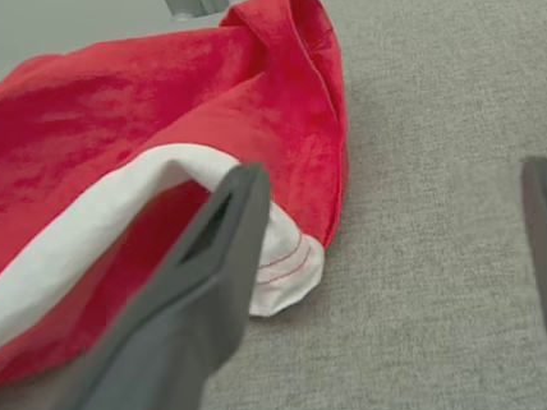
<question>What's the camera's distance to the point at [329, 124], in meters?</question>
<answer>0.235 meters or so.</answer>
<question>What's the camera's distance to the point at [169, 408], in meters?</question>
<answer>0.075 meters or so.</answer>
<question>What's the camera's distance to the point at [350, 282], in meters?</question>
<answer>0.211 meters or so.</answer>
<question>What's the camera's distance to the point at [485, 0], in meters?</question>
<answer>0.323 meters or so.</answer>
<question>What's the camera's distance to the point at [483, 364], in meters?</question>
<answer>0.178 meters or so.</answer>
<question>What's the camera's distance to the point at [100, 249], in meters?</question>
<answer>0.194 meters or so.</answer>
